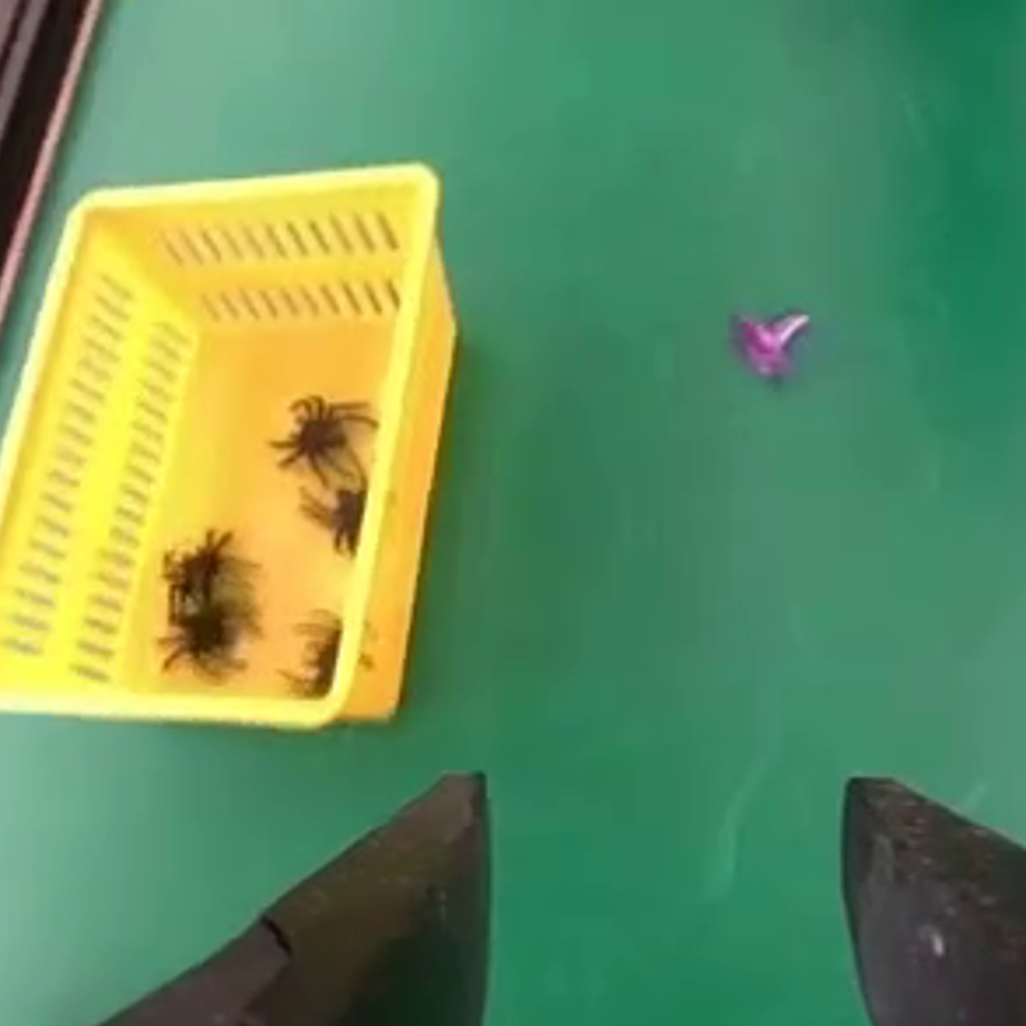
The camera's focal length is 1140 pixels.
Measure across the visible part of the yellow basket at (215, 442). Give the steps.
Actual size ≈ 11.6 cm
Edges: (11, 410), (437, 474)
Size in pixels = sqrt((437 - 11)^2 + (474 - 410)^2) = 431 px
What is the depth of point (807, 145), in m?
0.34
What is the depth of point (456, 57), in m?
0.39
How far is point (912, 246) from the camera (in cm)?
32.1
